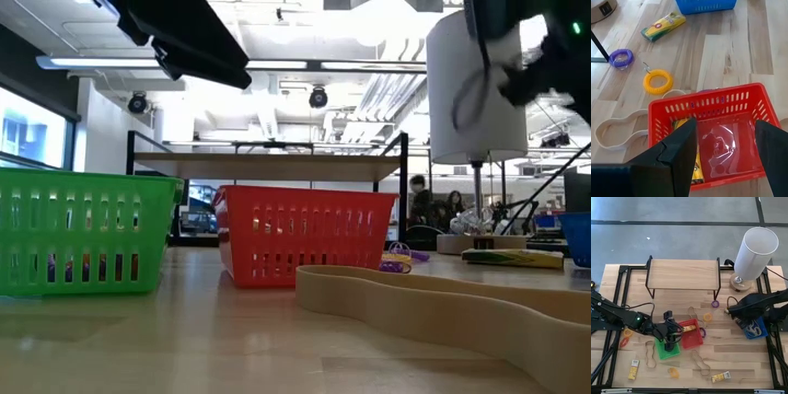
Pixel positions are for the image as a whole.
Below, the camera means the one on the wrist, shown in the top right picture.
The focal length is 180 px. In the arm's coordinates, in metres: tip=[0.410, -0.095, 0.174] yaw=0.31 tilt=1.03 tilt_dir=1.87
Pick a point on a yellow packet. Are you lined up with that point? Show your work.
Yellow packet: at (698, 173)
Going straight down, the gripper lands at: (718, 180)
Offset right in the image ≈ -0.022 m
Offset up in the image ≈ 0.006 m
Image right, in the arm's axes = (cos(yaw), sin(yaw)) = (cos(0.31), sin(0.31)) = (0.952, 0.305)
Image up, in the arm's axes = (-sin(yaw), cos(yaw)) = (-0.305, 0.952)
Move = offset right * image right + offset up * image up = -0.022 * (0.952, 0.305) + 0.006 * (-0.305, 0.952) = (-0.023, -0.001) m
Target = tip + move = (0.410, -0.095) + (-0.023, -0.001) = (0.387, -0.096) m
Length of the move = sqrt((-0.023)^2 + (-0.001)^2) = 0.023 m
Lined up (within 0.02 m)? 0.023 >= 0.02, so no
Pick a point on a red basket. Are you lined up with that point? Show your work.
Red basket: at (714, 138)
Going straight down, the gripper lands at: (718, 180)
Offset right in the image ≈ -0.002 m
Offset up in the image ≈ 0.065 m
Image right, in the arm's axes = (cos(yaw), sin(yaw)) = (cos(0.31), sin(0.31)) = (0.952, 0.305)
Image up, in the arm's axes = (-sin(yaw), cos(yaw)) = (-0.305, 0.952)
Move = offset right * image right + offset up * image up = -0.002 * (0.952, 0.305) + 0.065 * (-0.305, 0.952) = (-0.022, 0.061) m
Target = tip + move = (0.410, -0.095) + (-0.022, 0.061) = (0.388, -0.034) m
Length of the move = sqrt((-0.022)^2 + 0.061^2) = 0.065 m
Lined up (within 0.02 m)? 0.065 >= 0.02, so no
